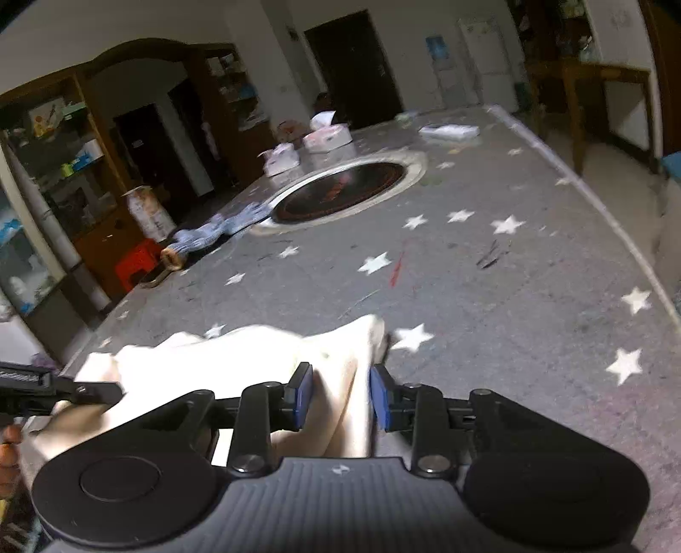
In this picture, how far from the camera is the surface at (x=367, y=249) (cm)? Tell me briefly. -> Looks like 29.5 cm.
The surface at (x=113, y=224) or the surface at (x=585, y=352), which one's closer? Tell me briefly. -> Closer: the surface at (x=585, y=352)
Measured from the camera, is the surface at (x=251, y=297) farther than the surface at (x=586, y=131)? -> Nope
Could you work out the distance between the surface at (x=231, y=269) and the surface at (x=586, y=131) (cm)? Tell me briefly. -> Looks like 355.2 cm.
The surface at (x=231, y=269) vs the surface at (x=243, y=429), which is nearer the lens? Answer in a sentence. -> It looks like the surface at (x=243, y=429) is nearer.
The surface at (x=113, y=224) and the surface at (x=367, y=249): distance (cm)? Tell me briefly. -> Around 228.8 cm.
